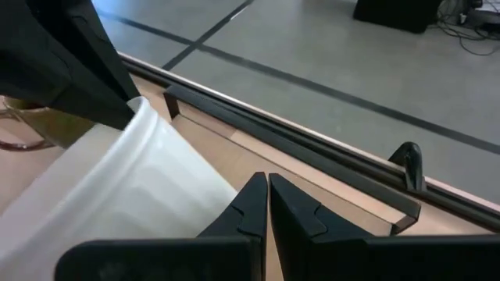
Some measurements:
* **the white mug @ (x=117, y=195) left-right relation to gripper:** Left
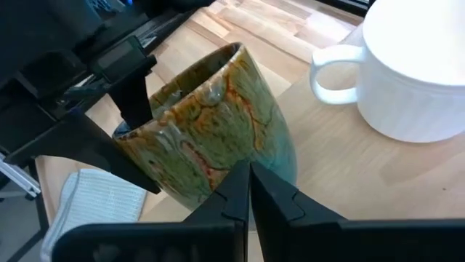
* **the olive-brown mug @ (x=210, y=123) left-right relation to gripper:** Left
